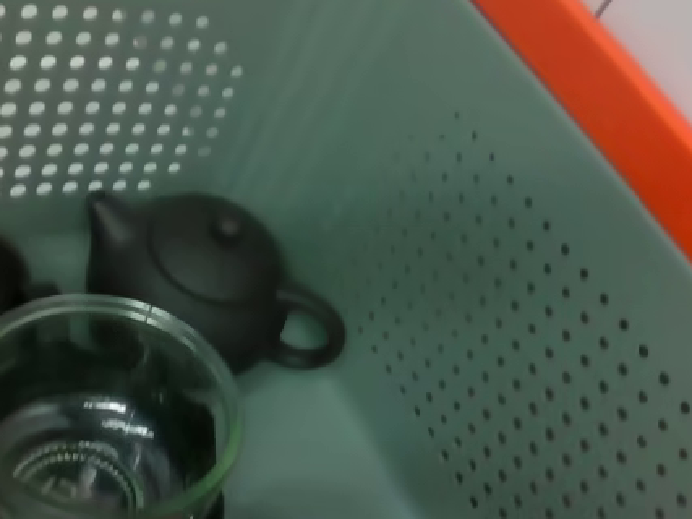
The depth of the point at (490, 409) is 0.357 m.
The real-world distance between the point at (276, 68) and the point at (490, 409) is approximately 0.151 m.
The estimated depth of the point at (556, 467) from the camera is 0.337 m.
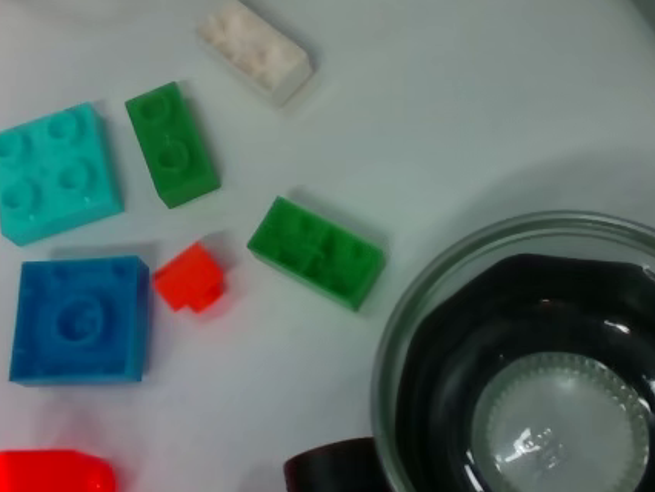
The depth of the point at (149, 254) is 0.254 m.
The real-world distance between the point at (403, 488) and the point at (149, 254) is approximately 0.105 m.
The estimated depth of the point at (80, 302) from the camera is 0.242 m.
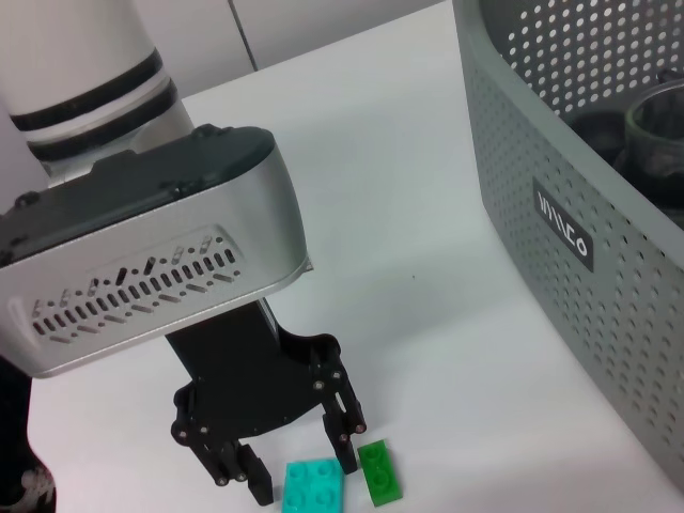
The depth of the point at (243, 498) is 0.364 m.
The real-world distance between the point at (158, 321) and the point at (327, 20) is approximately 0.610 m.
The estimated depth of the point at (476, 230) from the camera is 0.464 m.
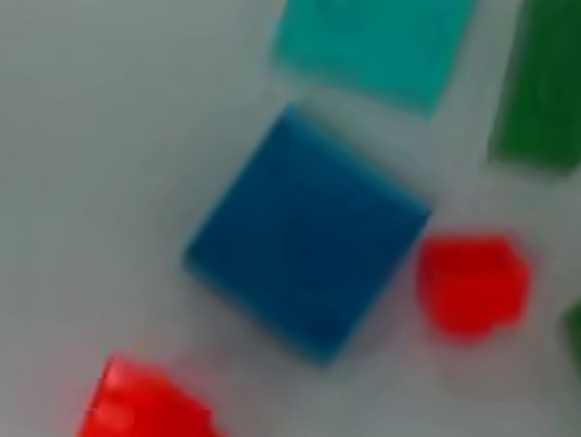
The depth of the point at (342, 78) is 0.226 m.
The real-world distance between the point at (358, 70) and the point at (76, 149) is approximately 0.052 m.
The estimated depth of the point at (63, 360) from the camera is 0.214 m.
